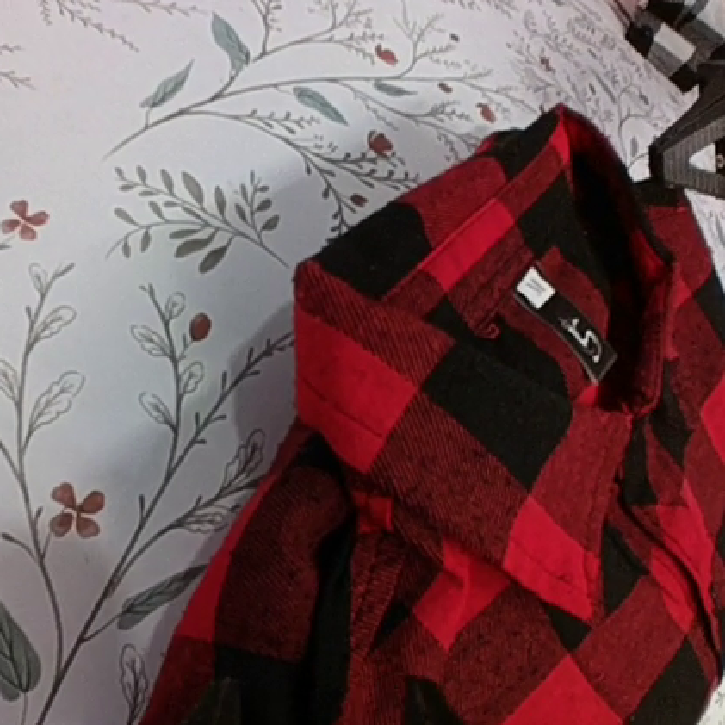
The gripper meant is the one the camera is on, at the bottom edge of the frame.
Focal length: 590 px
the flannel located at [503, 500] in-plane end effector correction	4 cm to the right / 2 cm up.
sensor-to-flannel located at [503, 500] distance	12 cm.
